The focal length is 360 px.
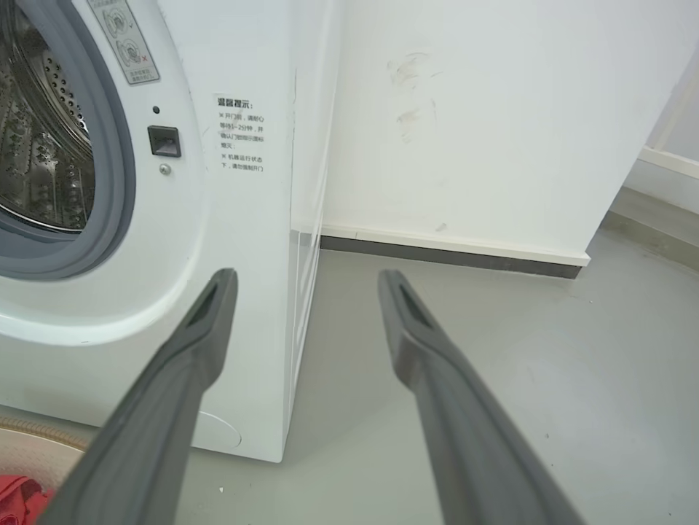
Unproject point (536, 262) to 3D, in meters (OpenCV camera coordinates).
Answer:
(0.476, 0.000, 0.980)

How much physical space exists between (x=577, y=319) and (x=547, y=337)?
0.12m

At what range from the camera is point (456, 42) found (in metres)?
0.69

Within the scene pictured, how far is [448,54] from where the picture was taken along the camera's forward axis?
0.71 meters

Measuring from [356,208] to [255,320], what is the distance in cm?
63.0

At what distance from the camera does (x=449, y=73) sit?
0.73m

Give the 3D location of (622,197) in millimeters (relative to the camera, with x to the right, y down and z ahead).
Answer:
(919, -219, 1308)

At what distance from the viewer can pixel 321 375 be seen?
67.6 cm

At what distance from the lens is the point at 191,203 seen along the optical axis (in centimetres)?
27.6

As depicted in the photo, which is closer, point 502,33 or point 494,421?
point 494,421

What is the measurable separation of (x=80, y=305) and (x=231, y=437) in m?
0.26

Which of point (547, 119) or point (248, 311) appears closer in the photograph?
point (248, 311)

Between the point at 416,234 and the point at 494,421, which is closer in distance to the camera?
the point at 494,421

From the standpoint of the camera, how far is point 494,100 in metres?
0.76

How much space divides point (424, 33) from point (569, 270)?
0.69 meters

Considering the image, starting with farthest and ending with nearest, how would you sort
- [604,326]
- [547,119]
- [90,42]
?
[604,326] → [547,119] → [90,42]

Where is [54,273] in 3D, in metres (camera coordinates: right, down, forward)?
(-0.306, 0.012, 0.332)

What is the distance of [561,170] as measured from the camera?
83.4cm

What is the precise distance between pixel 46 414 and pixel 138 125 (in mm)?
517

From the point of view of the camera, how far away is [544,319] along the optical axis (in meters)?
0.88

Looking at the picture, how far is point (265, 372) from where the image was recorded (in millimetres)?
380

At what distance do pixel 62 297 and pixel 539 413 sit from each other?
0.76 meters

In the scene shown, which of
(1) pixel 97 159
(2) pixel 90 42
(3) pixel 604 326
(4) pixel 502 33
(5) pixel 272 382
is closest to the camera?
(2) pixel 90 42
